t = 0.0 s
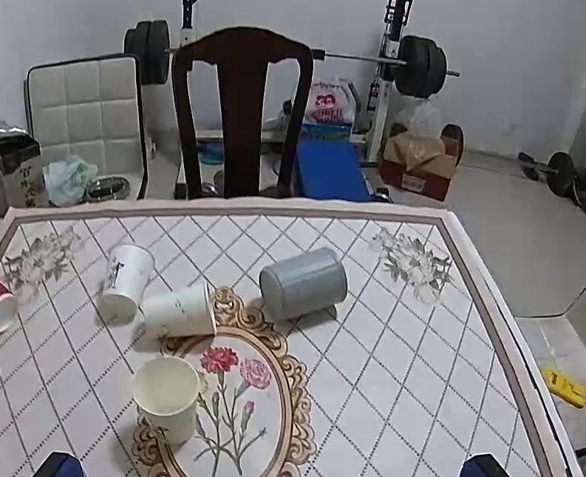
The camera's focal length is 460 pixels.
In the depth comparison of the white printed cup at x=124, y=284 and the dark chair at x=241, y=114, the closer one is the white printed cup.
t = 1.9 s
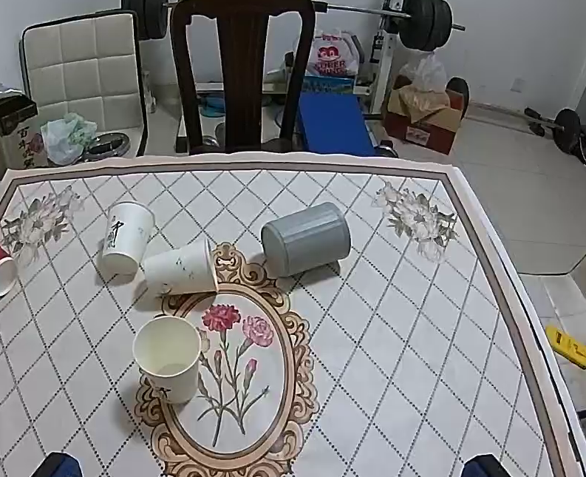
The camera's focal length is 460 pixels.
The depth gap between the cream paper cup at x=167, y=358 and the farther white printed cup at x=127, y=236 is 0.15 m.
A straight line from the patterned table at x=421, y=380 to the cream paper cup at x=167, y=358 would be 0.32 m long.
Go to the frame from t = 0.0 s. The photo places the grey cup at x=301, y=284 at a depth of 0.61 m.
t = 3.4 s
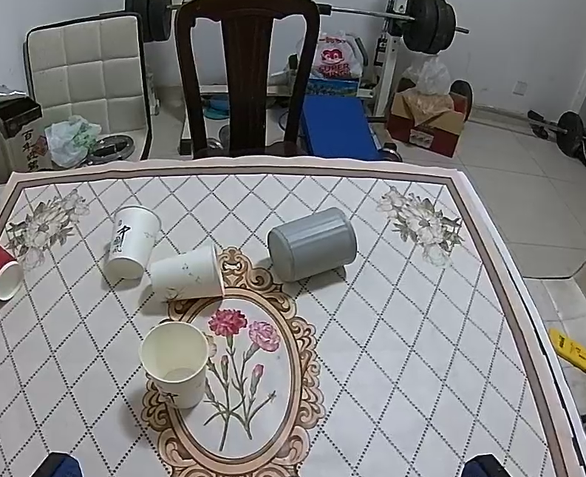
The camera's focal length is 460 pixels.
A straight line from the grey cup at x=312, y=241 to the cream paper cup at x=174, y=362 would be 0.25 m long.
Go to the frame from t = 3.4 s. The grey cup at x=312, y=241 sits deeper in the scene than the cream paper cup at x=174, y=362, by 0.14 m.
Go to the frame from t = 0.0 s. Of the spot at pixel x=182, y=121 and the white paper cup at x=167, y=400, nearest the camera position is the white paper cup at x=167, y=400.
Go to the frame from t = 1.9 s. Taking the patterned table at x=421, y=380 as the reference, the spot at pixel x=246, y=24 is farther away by 0.72 m.
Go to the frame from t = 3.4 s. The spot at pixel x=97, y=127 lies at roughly 1.41 m from the camera.
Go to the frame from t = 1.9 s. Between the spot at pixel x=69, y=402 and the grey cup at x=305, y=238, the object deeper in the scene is the grey cup at x=305, y=238.
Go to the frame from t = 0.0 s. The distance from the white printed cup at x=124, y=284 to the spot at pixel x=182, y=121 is 0.88 m.
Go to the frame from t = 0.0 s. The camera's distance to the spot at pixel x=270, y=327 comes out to 0.63 m.
